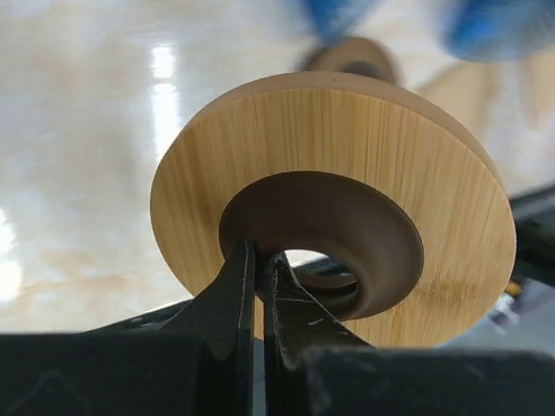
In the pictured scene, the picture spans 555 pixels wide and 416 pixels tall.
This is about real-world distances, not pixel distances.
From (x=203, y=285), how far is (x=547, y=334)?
2.317 ft

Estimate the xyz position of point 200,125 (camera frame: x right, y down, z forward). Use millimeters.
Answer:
(-22, -24, 125)

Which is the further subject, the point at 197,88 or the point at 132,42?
the point at 197,88

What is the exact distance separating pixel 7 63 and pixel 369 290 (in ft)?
0.59

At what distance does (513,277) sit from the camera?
0.56m

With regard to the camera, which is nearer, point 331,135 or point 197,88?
point 331,135

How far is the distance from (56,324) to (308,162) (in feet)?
0.60

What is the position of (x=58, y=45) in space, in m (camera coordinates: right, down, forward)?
(-0.102, -0.075, 0.197)

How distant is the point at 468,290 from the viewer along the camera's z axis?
13.9 centimetres

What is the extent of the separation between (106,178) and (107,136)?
22 millimetres

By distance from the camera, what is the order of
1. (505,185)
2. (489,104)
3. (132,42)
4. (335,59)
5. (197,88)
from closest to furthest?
(132,42) < (197,88) < (335,59) < (489,104) < (505,185)

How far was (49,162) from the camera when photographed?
20.8 cm

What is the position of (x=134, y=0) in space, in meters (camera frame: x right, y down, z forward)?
(-0.071, -0.103, 0.212)

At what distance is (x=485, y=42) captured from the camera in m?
0.36

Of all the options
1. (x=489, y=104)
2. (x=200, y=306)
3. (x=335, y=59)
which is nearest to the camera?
(x=200, y=306)

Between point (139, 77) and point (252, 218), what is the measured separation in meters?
0.13

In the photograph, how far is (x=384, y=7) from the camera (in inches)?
12.33

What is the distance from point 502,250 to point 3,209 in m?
0.21

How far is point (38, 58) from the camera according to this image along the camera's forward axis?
19.4cm

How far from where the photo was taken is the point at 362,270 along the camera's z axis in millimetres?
133

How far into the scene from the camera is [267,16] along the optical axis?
0.849 feet

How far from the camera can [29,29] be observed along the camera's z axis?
7.43 inches

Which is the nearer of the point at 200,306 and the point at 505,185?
the point at 200,306
